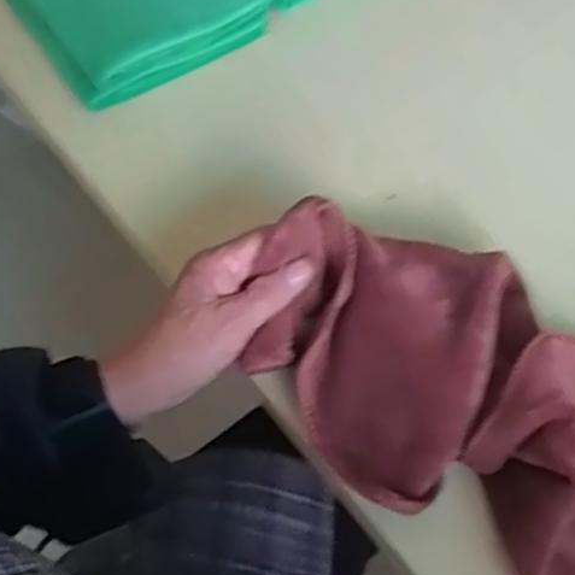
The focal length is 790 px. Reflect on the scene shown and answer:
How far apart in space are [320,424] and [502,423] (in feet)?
0.304

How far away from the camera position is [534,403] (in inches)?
16.08

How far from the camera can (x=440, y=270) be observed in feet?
1.540

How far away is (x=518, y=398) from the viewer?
0.415 metres

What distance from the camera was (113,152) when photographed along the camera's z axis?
33.67 inches

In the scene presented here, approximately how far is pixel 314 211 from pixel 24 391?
184 millimetres

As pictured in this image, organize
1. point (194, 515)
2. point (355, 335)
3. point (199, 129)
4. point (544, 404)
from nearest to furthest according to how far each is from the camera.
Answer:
point (544, 404)
point (355, 335)
point (194, 515)
point (199, 129)

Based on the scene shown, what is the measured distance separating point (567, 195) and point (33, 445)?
1.450ft

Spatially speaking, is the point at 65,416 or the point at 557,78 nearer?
the point at 65,416

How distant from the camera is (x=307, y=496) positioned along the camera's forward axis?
2.015 ft

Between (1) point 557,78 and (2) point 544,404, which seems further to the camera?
(1) point 557,78

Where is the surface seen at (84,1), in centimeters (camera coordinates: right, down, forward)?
(-16.2, -22.8, 60.7)

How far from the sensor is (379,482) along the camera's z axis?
16.56 inches

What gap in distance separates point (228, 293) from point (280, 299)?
0.030 metres

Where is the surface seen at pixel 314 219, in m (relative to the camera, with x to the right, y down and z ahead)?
(0.014, -0.038, 0.438)

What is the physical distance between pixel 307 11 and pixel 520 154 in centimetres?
26.9

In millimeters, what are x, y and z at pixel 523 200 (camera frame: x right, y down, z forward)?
(187, -70, 635)

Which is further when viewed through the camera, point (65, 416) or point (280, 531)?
point (280, 531)

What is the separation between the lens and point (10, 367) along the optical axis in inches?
17.40

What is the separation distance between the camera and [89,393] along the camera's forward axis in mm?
435

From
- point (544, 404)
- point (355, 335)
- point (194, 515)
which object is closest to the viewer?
point (544, 404)

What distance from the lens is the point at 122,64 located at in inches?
22.55

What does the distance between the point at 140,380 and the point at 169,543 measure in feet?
0.626
